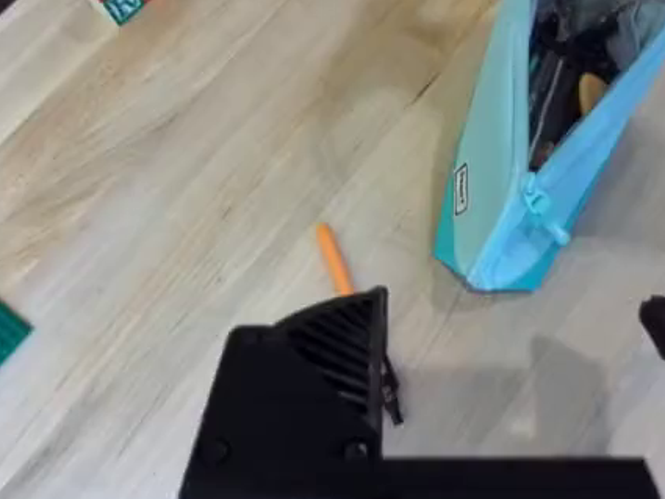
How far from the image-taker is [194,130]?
446mm

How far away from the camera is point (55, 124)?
458 mm

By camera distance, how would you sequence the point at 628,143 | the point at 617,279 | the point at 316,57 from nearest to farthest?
the point at 617,279, the point at 628,143, the point at 316,57

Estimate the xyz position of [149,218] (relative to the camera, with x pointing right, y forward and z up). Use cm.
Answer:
(-13.1, 42.8, 2.2)

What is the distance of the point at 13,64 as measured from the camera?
18.82 inches

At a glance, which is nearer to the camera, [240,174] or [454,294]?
[454,294]

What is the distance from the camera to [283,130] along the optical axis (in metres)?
0.439

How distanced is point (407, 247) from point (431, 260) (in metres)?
0.019

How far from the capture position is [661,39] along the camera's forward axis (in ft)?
1.079

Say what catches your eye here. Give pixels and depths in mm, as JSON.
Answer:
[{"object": "orange pen", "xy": [334, 262], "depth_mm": 397}]

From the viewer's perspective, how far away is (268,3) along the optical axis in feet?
1.556

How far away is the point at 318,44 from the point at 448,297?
227mm

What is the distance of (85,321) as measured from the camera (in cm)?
40.9

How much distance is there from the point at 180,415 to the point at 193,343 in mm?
47

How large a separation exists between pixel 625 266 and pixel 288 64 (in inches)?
11.61

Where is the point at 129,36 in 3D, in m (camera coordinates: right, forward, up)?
(-0.161, 0.476, 0.170)

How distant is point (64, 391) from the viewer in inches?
15.60

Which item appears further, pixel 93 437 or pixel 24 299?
pixel 24 299
